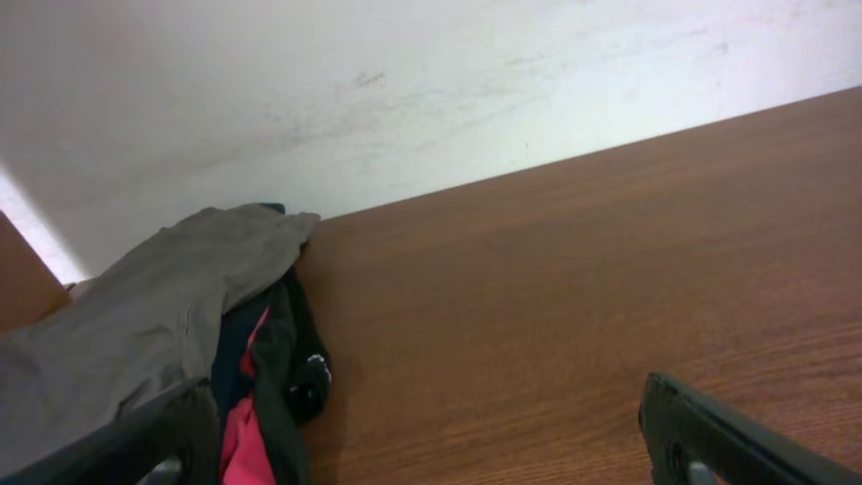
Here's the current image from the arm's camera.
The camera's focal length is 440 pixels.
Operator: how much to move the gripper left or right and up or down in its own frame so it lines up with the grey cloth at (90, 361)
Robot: It's 9.9 inches to the left and 5.7 inches down.
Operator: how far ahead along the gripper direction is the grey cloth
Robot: 6.9 inches ahead.
